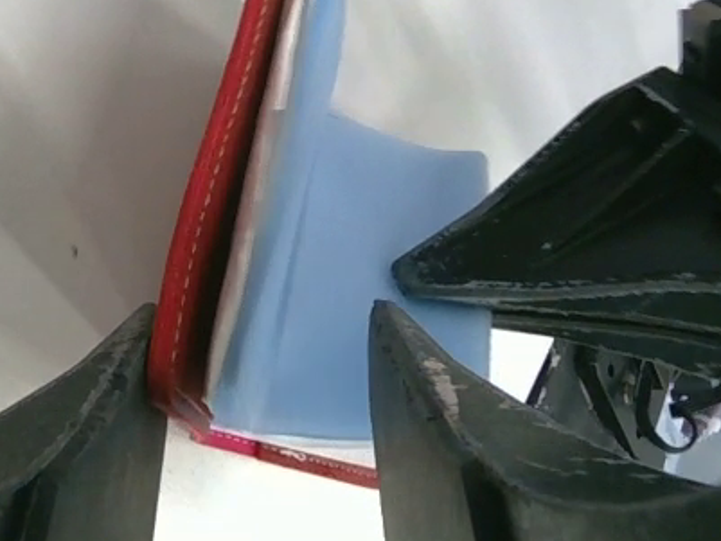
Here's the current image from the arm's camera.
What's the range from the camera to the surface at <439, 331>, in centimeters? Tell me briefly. The surface at <439, 331> has a depth from the camera of 20.4cm.
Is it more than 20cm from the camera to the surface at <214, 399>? no
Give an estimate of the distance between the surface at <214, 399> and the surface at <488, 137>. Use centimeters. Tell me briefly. The straight-line distance between the surface at <214, 399> and the surface at <488, 137> is 20.4cm.
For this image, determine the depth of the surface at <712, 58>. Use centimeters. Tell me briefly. From where the picture was taken, the surface at <712, 58> is about 18.7cm away.
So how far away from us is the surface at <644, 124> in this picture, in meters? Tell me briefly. The surface at <644, 124> lies at roughly 0.199m from the camera.
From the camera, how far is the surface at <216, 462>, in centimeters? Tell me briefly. The distance between the lens and the surface at <216, 462> is 20.1cm.
